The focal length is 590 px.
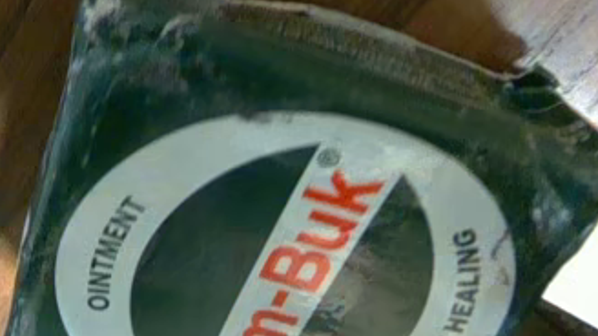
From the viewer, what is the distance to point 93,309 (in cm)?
7.2

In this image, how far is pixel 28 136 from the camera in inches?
3.35

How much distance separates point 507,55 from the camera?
8.7 cm

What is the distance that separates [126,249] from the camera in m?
0.068

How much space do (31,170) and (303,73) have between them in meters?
0.052

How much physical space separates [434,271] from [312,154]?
0.073 ft

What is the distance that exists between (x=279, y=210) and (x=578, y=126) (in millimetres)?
36

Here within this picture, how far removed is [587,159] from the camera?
68mm

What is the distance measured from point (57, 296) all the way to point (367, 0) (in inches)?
2.18

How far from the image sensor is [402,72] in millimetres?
65

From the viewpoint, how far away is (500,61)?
87mm

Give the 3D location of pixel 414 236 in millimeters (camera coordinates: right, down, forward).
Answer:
(13, 8, 70)

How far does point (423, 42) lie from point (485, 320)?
0.037m

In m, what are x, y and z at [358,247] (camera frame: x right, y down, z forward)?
(0.007, 0.009, 0.070)

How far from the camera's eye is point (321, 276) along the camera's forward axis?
7.2 centimetres

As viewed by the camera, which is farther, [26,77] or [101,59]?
[26,77]

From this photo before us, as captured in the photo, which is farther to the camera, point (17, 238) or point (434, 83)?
point (17, 238)

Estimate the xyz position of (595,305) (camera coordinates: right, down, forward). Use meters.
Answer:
(0.053, 0.025, 0.116)

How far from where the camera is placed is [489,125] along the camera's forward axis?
0.065 meters

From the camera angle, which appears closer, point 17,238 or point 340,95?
point 340,95
